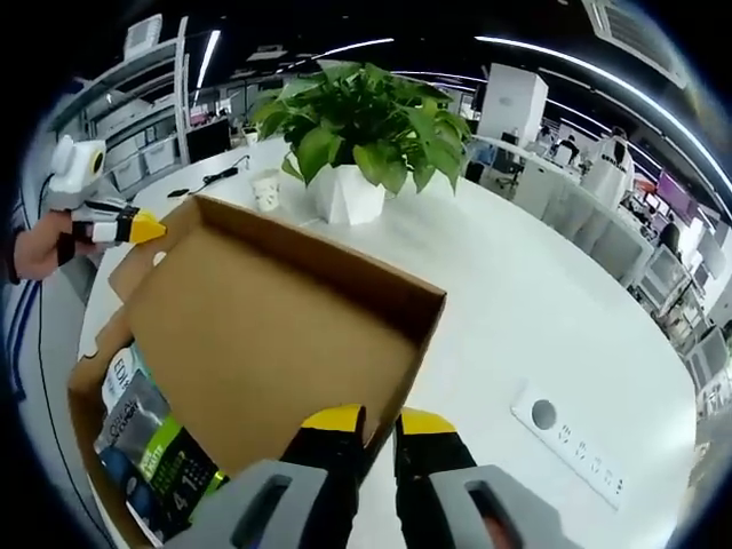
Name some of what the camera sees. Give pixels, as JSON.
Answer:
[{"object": "soft packet", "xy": [149, 452]}]

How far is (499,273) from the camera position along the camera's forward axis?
389mm

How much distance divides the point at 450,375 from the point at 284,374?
185 mm

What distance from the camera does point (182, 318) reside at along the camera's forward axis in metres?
0.16

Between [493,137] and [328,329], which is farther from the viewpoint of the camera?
[493,137]

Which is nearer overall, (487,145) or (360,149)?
(360,149)

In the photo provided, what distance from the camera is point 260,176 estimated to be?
42.9 centimetres

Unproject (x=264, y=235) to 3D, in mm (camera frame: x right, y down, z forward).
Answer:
(-97, -52, 186)

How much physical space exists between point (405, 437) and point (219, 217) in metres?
0.26

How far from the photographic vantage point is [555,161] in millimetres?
3093

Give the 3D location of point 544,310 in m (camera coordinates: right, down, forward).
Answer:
(0.285, 0.026, 0.338)

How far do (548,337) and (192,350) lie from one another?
0.43 meters

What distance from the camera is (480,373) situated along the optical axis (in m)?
0.26

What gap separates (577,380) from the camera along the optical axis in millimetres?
246

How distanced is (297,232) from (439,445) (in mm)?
158

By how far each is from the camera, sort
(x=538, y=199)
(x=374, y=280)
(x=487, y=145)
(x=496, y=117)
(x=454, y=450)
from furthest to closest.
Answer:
1. (x=496, y=117)
2. (x=487, y=145)
3. (x=538, y=199)
4. (x=374, y=280)
5. (x=454, y=450)

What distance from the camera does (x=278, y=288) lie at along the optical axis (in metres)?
0.18

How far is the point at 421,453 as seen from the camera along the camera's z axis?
0.220ft
